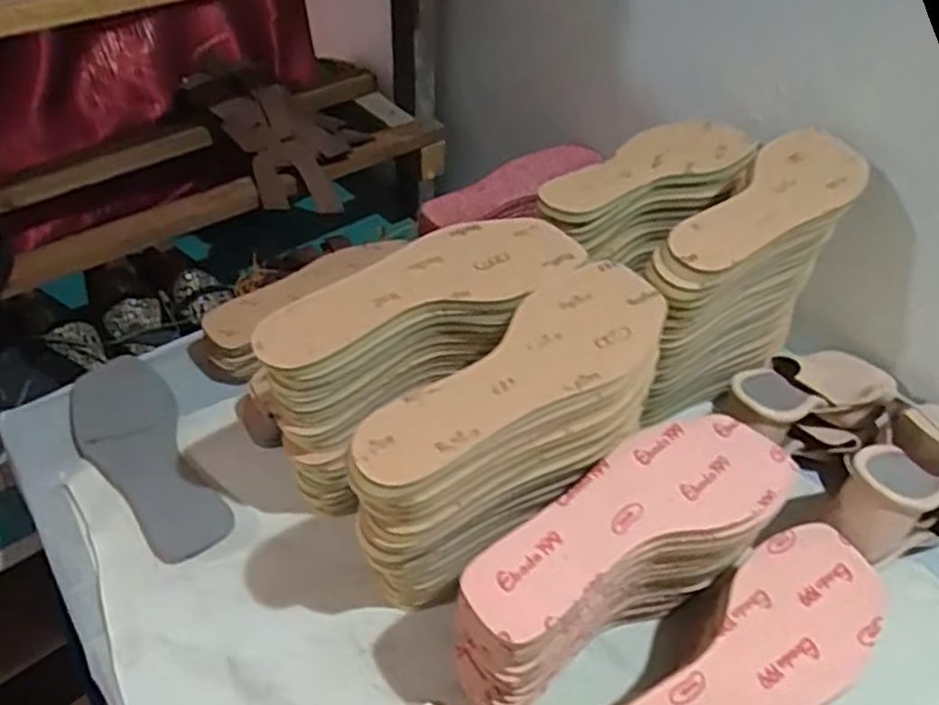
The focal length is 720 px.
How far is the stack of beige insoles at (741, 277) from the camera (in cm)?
61.0
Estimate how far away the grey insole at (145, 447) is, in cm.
62.9
